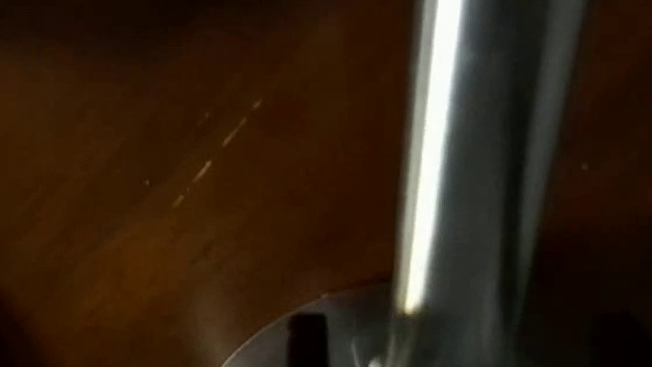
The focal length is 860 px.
The depth at the surface at (289, 61) is 214 mm.
Of the surface at (255, 251) and the surface at (457, 260), the more distant from the viewpoint is the surface at (255, 251).
Relative to the camera, the surface at (106, 131) sits at a depth of 217 mm.
The surface at (147, 46) is at a depth of 209 mm.
From where the picture was taken, the surface at (96, 118) is about 216 mm away.
